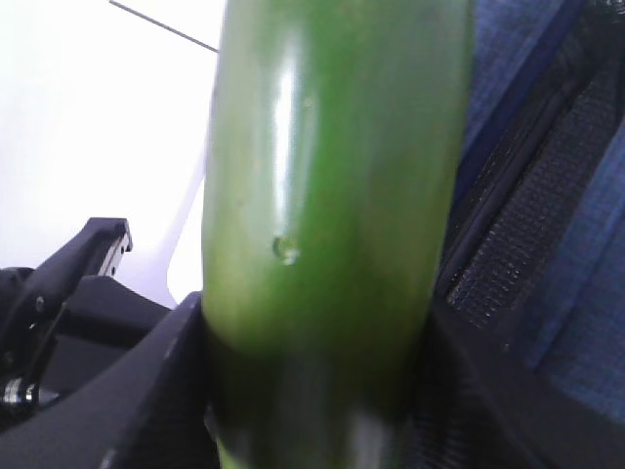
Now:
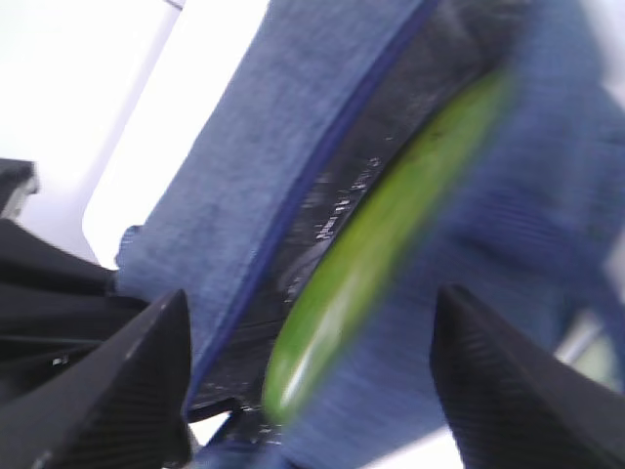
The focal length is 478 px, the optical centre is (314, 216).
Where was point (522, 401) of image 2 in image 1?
on the gripper
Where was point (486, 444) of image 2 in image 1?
on the gripper
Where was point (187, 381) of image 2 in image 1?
on the gripper
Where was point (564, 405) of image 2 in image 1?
on the gripper
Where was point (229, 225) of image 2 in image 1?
hidden
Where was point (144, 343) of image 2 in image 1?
on the gripper
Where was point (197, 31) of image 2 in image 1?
hidden
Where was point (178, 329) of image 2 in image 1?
on the gripper
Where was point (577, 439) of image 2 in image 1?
on the gripper
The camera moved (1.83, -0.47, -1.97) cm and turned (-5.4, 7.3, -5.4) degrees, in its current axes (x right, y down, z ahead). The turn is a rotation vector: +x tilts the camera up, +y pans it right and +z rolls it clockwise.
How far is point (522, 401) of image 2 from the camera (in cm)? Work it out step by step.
In image 1: it moves with the camera, so can't triangulate
Estimated depth ≈ 7.6 cm
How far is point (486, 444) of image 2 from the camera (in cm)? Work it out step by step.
In image 1: it moves with the camera, so can't triangulate
Estimated depth ≈ 9.1 cm
